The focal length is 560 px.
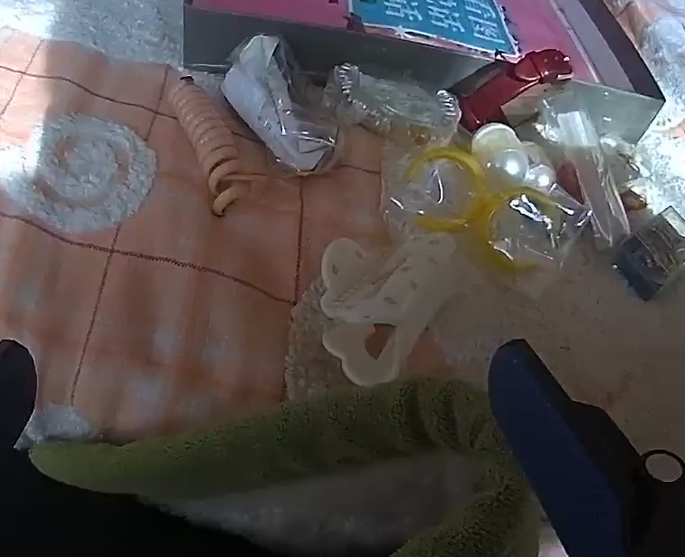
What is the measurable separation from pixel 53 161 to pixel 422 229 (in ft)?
0.542

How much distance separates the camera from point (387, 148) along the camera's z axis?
0.896ft

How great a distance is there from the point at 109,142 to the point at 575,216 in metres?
0.223

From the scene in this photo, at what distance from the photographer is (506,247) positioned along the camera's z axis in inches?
9.30

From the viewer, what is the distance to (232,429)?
0.171 m

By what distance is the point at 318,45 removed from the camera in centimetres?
26.4

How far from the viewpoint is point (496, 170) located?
0.796ft

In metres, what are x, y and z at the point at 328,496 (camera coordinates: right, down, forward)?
(-0.003, 0.078, 0.189)

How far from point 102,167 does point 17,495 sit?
5.58 inches

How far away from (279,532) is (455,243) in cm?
14.2

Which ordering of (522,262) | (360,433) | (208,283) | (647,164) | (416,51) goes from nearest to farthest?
1. (360,433)
2. (208,283)
3. (522,262)
4. (416,51)
5. (647,164)

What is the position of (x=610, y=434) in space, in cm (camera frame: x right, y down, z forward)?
(4.5, 2.7, 8.3)

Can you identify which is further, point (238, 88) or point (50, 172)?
point (238, 88)

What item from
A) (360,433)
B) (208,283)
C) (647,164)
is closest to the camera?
(360,433)

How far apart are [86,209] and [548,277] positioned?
0.677ft

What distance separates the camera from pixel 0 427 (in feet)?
0.271

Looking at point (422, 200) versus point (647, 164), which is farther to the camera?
point (647, 164)

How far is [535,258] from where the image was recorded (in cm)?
23.5

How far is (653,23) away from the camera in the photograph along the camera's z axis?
1.481ft

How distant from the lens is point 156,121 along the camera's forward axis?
245mm

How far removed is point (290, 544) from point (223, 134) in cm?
17.3

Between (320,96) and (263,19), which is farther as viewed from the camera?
(320,96)

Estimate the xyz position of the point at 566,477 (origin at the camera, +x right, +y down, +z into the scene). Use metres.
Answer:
(0.038, 0.034, 0.083)
